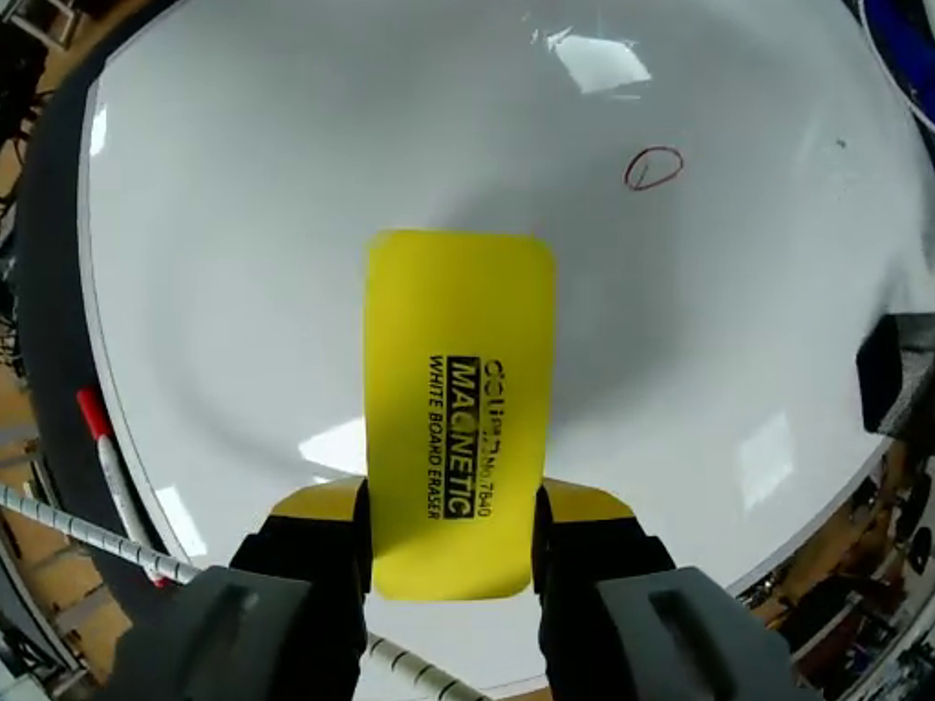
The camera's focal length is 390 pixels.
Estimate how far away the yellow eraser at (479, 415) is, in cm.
9.2
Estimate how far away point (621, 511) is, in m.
0.08
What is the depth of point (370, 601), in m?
0.16
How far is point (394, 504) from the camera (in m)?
0.09
